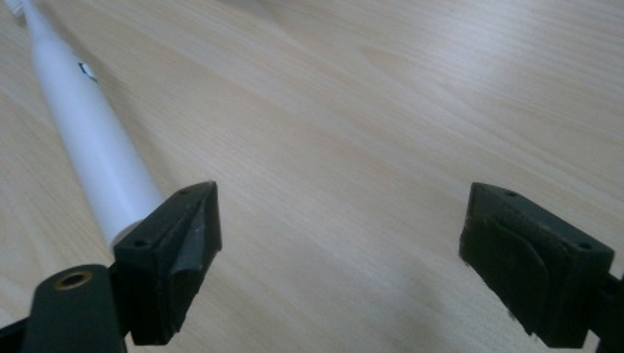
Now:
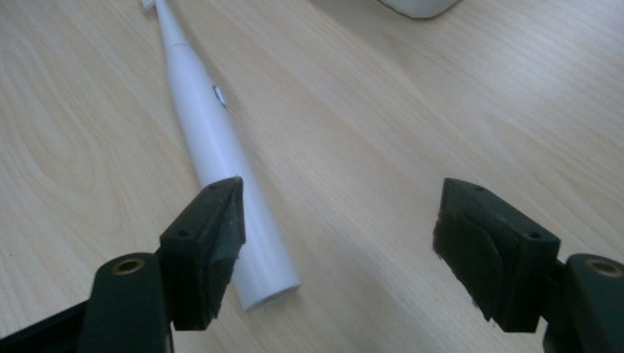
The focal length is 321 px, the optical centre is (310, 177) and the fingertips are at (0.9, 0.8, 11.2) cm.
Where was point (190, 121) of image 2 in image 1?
[57, 98]
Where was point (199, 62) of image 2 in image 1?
[64, 45]
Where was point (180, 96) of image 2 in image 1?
[46, 79]
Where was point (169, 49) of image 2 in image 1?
[35, 39]
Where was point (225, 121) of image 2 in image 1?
[98, 96]
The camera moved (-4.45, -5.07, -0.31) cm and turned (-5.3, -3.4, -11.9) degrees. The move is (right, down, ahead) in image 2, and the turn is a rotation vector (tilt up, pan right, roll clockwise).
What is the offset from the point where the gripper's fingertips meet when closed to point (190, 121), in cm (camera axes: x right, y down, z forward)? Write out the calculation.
Match in image 1: (57, 98)
Lens distortion: small
Corrected for the turn = (57, 98) rotated by (5.3, 3.4, 11.9) degrees = (103, 21)
Disparity in y = 21 − 121 = -100 px
Pixels from centre = 21 − 177 = -156 px
Depth = (focal length × move down − pixels from centre × move ahead) / disparity = (321 × (-5.07) − (-156) × (-0.31)) / (-100) = (-1627.47 − 48.36) / (-100) = -1675.83 / (-100) = 16.8 cm
Right of the camera = (x − centre x) × depth / focal length = (190 − 310) × 16.8 / 321 = -6.3 cm
Down from the camera = (y − centre y) × depth / focal length = (121 − 177) × 16.8 / 321 = -2.9 cm
Offset = (right, down, depth) − fingertips = (-6.3, -2.9, 16.8) − (0.9, 0.8, 11.2) = (-7.2, -3.7, 5.6) cm
Between the fingers? no
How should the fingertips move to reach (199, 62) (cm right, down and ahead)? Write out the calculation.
Match in image 1: (64, 45)
Lens distortion: small
Corrected for the turn = (64, 45) rotated by (5.3, 3.4, 11.9) degrees = (117, -32)
Disparity in y = -32 − 62 = -94 px
Pixels from centre = -32 − 177 = -209 px
Depth = (focal length × move down − pixels from centre × move ahead) / disparity = (321 × (-5.07) − (-209) × (-0.31)) / (-94) = (-1627.47 − 64.79) / (-94) = -1692.26 / (-94) = 18.0 cm
Right of the camera = (x − centre x) × depth / focal length = (199 − 310) × 18.0 / 321 = -6.2 cm
Down from the camera = (y − centre y) × depth / focal length = (62 − 177) × 18.0 / 321 = -6.4 cm
Offset = (right, down, depth) − fingertips = (-6.2, -6.4, 18.0) − (0.9, 0.8, 11.2) = (-7.1, -7.2, 6.8) cm
Between the fingers? no
